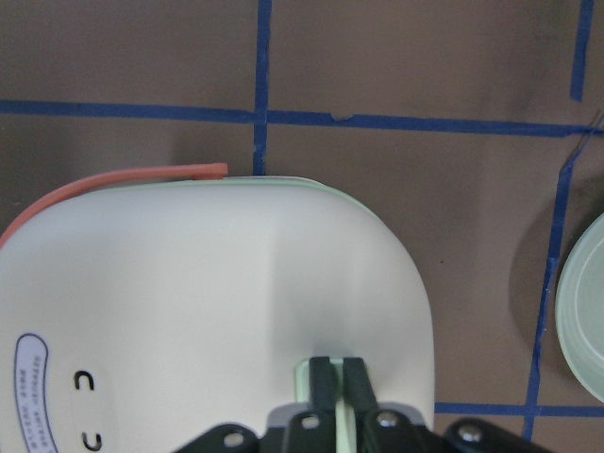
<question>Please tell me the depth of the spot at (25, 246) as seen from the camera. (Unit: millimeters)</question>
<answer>about 182 mm</answer>
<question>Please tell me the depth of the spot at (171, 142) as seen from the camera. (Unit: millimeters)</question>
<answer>about 337 mm</answer>
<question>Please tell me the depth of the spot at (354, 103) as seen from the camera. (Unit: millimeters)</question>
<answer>about 335 mm</answer>
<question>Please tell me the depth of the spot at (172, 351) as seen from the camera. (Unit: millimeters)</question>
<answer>about 178 mm</answer>
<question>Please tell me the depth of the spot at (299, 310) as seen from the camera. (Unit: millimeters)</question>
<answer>about 175 mm</answer>
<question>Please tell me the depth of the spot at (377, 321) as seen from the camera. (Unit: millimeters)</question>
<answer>about 176 mm</answer>
